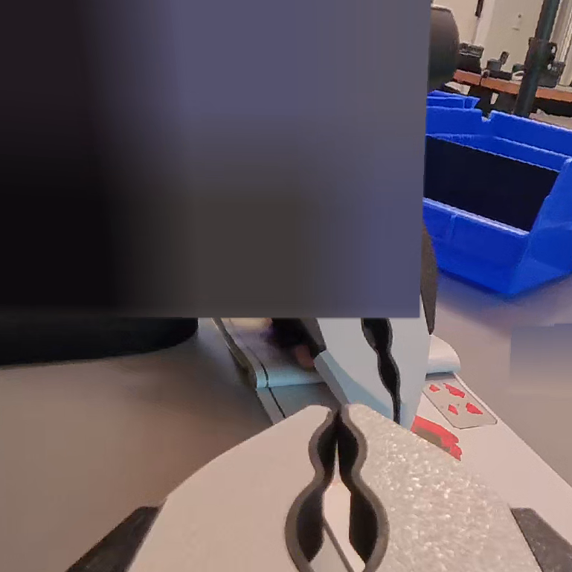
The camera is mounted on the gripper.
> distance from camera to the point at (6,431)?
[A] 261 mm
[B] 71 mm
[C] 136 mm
[A] 261 mm
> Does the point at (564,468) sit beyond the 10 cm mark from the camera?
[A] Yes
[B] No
[A] Yes
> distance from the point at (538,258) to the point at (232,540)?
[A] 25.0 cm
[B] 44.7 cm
[B] 44.7 cm
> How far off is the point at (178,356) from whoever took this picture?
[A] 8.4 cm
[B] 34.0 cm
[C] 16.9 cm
[B] 34.0 cm
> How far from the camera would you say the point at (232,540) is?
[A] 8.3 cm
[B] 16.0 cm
[A] 8.3 cm
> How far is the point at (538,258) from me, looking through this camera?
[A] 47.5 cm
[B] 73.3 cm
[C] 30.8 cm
[A] 47.5 cm
